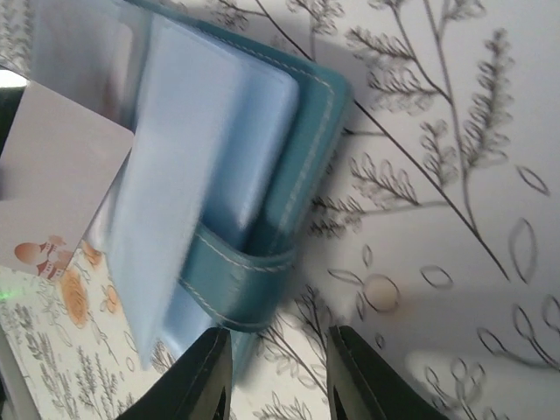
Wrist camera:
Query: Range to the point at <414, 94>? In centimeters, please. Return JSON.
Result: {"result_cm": 8.0}
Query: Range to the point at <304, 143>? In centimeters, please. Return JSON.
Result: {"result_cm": 8.6}
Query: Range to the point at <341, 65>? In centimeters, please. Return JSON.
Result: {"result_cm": 8.9}
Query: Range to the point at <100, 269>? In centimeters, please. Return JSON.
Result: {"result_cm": 17.5}
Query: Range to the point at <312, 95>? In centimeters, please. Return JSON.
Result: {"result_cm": 8.4}
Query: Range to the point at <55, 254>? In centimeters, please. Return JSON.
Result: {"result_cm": 15.6}
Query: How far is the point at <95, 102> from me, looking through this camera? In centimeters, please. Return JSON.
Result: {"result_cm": 15.4}
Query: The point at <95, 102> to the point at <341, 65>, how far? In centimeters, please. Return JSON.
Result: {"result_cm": 11.1}
